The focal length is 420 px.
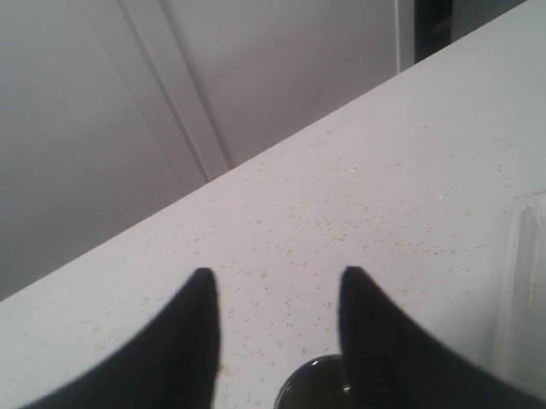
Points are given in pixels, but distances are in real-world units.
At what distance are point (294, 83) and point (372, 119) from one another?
0.563m

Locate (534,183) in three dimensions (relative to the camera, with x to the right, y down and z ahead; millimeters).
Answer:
(222, -2, 359)

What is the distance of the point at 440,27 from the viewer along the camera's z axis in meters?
1.135

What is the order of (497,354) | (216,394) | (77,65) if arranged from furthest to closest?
(77,65) → (216,394) → (497,354)

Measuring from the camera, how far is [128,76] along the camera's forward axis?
77.8 centimetres

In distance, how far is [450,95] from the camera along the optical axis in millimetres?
471

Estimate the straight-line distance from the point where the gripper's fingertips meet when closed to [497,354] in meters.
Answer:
0.216

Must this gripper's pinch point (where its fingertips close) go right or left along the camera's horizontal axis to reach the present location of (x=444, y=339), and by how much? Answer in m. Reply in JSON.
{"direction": "right", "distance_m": 0.115}

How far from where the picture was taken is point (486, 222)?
1.120 ft

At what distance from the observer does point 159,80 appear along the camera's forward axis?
0.818 m

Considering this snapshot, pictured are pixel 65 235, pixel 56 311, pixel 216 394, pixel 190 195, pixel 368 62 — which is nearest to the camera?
pixel 216 394

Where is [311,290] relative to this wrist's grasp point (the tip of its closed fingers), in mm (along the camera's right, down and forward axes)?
(30, 51, 215)

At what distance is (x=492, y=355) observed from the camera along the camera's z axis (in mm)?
271

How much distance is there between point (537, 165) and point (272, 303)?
26.0cm

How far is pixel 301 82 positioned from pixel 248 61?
164mm

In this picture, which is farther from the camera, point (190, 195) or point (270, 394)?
point (190, 195)

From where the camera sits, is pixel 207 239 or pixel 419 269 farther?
pixel 207 239

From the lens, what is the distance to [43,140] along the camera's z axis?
750 mm

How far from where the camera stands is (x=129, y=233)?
1.405ft

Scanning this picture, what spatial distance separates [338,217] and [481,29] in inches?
14.39

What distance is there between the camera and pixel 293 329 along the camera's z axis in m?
0.315

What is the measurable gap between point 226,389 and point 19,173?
64.2 cm

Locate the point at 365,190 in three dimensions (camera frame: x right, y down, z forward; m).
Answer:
(0.089, 0.005, 0.397)

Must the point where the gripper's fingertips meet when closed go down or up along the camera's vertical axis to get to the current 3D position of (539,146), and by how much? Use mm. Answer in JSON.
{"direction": "up", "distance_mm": 68}

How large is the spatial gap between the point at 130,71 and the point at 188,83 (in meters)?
0.120

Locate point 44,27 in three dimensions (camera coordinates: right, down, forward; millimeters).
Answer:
(-355, -248, 665)
